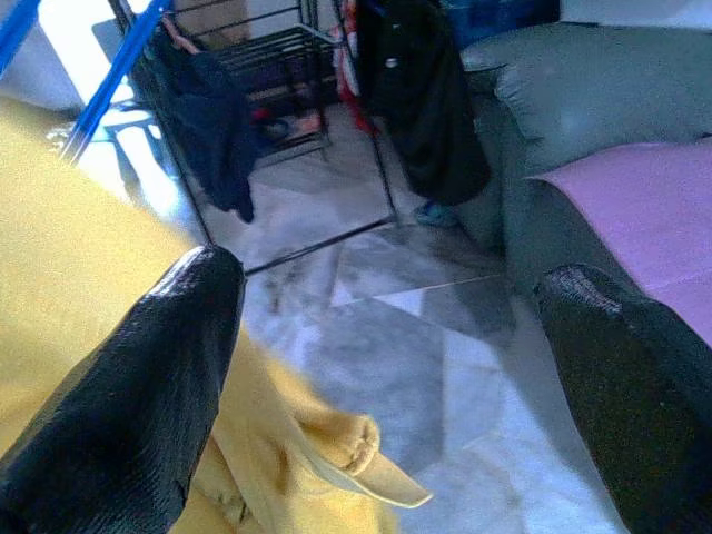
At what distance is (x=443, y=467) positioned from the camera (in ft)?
2.770

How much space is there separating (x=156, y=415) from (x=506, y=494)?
2.893ft

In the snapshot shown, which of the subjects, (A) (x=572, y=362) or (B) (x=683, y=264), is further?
(B) (x=683, y=264)

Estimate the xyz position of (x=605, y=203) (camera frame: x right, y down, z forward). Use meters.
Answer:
(0.365, -0.086, 0.658)

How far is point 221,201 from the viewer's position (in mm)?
829

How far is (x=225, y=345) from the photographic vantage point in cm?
8.9

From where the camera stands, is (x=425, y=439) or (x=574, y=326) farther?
(x=425, y=439)

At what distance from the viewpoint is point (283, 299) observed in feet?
4.073

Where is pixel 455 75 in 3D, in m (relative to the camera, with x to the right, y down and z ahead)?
(0.184, -0.349, 0.840)

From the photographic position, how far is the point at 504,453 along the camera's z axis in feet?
2.771

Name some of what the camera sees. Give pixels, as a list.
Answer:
- yellow garment [79, 277]

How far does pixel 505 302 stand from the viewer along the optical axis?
1.104 meters

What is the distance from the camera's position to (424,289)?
1.181 m

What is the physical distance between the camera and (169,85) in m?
0.683

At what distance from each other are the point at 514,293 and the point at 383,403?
0.434m

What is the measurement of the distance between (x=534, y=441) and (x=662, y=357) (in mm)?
901

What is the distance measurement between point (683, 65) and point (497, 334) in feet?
2.032

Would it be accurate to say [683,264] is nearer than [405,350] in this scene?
Yes
